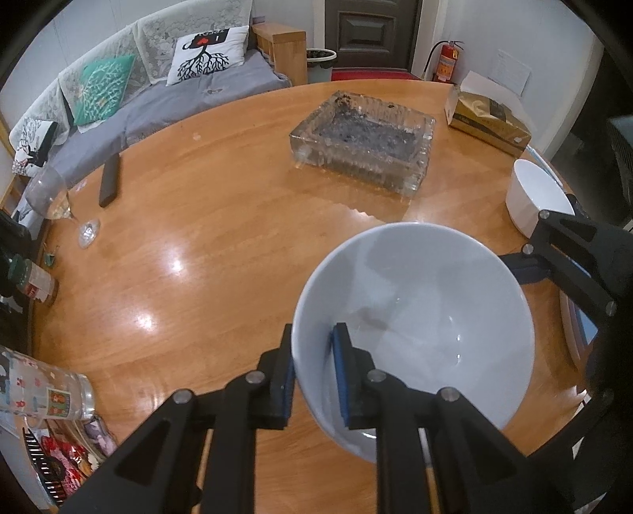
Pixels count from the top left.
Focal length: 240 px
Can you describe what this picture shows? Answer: A black gripper holds the rim of a white bowl over a wooden table with a glass dish, a box and other items on it, while a sofa with cushions stands in the background.
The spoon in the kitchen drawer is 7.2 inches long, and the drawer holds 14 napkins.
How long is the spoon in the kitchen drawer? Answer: 7.2 inches
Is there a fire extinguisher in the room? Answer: Yes, a red one is near the wall at the back.
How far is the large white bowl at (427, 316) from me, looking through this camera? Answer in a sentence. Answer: The camera depth at the large white bowl at (427, 316) is 14.1 cm.
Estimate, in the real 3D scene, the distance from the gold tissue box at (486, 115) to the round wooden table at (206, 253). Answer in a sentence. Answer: In the real scene, the gold tissue box at (486, 115) and the round wooden table at (206, 253) are separated by 45.8 cm, point to point.
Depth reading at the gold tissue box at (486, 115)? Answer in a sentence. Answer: In this image, the depth of the gold tissue box at (486, 115) is roughly 26.4 cm.
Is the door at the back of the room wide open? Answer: No, the door is closed.
